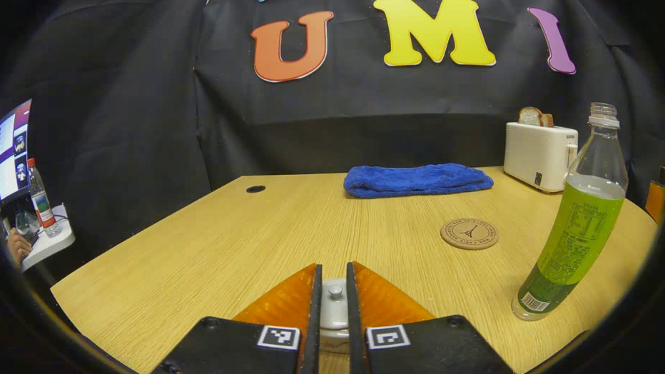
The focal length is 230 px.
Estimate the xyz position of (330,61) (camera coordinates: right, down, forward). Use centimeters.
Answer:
(-0.6, -43.6, 59.8)

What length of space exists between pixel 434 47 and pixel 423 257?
0.621 m

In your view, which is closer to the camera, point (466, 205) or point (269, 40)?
point (466, 205)

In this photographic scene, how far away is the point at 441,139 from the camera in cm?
57.1

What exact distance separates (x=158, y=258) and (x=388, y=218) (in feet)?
1.292

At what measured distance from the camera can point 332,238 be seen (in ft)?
1.089

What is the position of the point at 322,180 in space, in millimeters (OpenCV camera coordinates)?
(-27, -19, 643)

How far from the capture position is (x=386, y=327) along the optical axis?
0.238 feet

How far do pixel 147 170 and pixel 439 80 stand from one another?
100.1 cm

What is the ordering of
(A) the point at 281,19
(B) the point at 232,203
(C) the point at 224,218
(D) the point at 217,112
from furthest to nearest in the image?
(D) the point at 217,112
(A) the point at 281,19
(B) the point at 232,203
(C) the point at 224,218

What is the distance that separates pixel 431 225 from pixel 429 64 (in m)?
0.508

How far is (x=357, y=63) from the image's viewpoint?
1.891ft

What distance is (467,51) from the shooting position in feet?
1.464

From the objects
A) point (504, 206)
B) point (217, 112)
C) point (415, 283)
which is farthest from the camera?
point (217, 112)

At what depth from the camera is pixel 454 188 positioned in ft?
1.435

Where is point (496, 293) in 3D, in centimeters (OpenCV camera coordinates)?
(16.7, 12.9, 16.2)

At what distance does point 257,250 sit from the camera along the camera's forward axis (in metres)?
0.304

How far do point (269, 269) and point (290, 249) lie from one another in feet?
0.172

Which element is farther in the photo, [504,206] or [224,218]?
[224,218]

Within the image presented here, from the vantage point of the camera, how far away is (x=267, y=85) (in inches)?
26.61

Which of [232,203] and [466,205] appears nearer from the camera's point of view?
[466,205]

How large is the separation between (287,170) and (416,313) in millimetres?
707

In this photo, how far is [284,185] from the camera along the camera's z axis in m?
0.627
